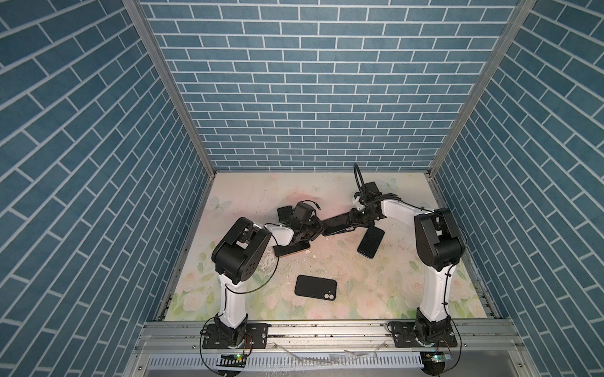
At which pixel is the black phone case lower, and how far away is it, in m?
(307, 286), 0.854 m
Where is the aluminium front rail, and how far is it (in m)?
(148, 337), 0.757 m
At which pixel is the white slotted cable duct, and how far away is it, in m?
(152, 362), 0.712 m
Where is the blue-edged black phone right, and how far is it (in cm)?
(367, 248), 96.7 cm
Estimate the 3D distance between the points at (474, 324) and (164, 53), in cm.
144.1
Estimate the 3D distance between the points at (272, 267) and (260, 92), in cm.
70.2
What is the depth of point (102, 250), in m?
0.615
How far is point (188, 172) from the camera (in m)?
1.056
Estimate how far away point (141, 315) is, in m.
0.759
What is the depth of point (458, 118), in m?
1.021
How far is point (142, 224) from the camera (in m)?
0.762
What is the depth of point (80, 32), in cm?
55.9
